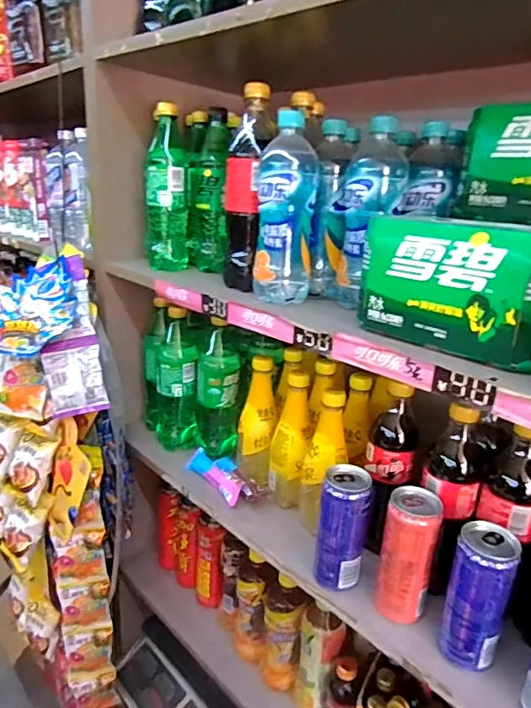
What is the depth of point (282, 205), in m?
0.566
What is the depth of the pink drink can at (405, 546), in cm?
55.2
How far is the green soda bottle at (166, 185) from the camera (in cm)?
76.1
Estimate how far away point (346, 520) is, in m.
0.559
